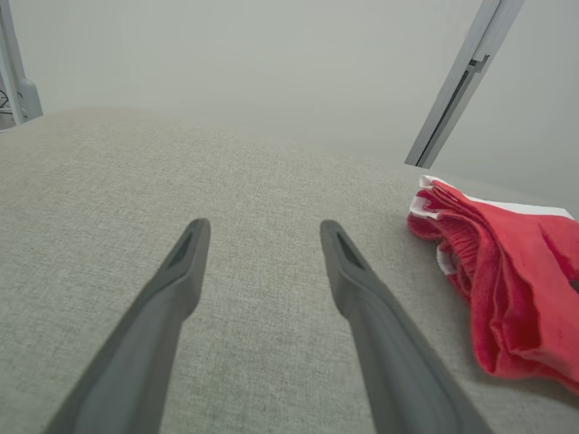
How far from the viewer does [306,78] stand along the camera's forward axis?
63.2cm

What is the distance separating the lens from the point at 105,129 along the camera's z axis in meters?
0.33

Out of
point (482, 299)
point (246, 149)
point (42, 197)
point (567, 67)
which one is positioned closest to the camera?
point (482, 299)

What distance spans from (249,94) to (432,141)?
1.447 ft

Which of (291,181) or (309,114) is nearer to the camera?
(291,181)

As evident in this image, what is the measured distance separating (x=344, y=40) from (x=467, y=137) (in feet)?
1.16

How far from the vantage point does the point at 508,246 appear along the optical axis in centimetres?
17.7

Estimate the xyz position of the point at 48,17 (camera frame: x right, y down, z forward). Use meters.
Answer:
(-0.547, -0.455, 0.605)

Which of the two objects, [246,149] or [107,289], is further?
[246,149]

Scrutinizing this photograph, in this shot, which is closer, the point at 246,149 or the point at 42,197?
the point at 42,197

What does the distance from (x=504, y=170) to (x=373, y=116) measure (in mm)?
344

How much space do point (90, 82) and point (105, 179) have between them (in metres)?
0.64

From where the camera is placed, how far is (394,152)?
710 mm

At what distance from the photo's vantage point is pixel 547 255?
7.53 inches

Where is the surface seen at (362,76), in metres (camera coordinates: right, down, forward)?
(0.155, -0.297, 0.620)

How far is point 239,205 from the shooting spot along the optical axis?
25.1 centimetres

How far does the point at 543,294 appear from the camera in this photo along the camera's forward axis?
163 mm

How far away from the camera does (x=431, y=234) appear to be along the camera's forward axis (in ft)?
0.82

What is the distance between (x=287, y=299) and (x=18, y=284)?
159mm

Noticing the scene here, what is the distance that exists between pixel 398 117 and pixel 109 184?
60.9 centimetres

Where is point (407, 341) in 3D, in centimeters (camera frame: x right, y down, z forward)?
(2.5, 2.6, 6.4)

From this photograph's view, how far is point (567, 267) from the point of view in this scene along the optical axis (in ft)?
0.70

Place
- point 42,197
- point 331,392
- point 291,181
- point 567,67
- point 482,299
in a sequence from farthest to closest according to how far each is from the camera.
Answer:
point 567,67
point 291,181
point 42,197
point 482,299
point 331,392
